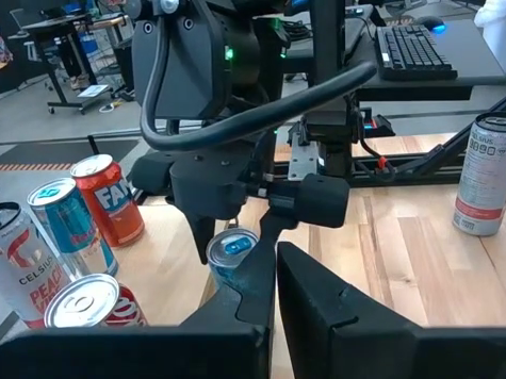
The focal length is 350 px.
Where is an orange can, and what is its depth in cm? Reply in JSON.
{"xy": [97, 171], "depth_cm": 43.2}
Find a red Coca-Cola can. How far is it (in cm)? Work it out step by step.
Position in the image: (95, 302)
Opposite edges: (52, 301), (136, 299)
Span in pixels = √((136 − 52)² + (301 − 299)²) = 84 px
Real span ≈ 6.1 cm
Depth = focal length × real span / span in pixels = 350 × 6.1 / 84 = 25.4 cm
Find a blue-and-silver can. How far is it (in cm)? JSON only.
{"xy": [56, 203], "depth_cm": 36.4}
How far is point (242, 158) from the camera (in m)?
0.240
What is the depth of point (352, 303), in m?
0.065
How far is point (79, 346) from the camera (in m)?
0.035
